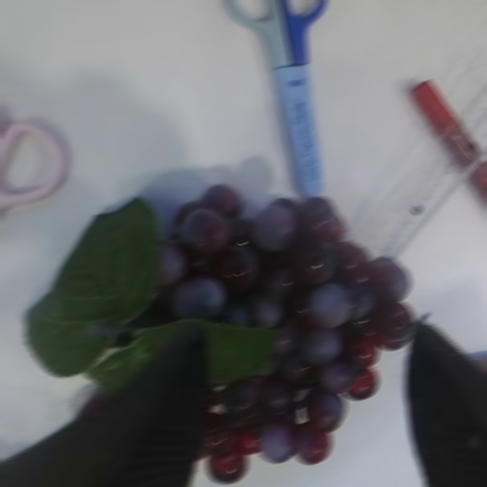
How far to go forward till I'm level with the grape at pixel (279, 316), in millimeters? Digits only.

88

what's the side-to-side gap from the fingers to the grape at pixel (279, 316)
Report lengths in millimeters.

left 12

